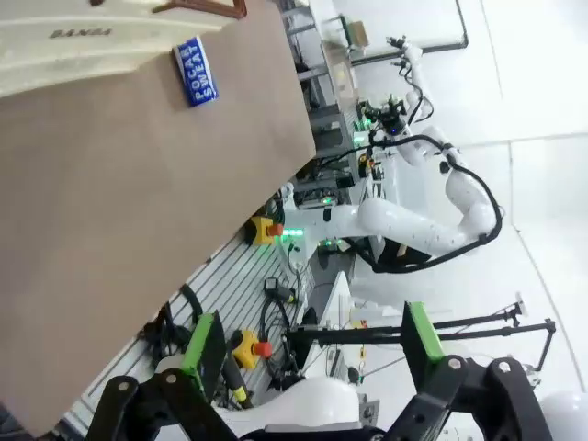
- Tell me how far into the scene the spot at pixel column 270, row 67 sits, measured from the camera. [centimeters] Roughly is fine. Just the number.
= 92
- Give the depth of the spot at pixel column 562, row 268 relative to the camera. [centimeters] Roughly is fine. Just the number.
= 297
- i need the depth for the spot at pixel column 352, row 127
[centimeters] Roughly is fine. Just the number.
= 274
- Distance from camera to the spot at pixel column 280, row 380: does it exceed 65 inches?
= No
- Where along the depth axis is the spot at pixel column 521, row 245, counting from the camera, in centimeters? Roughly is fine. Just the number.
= 368
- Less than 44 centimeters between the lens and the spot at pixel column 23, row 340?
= Yes
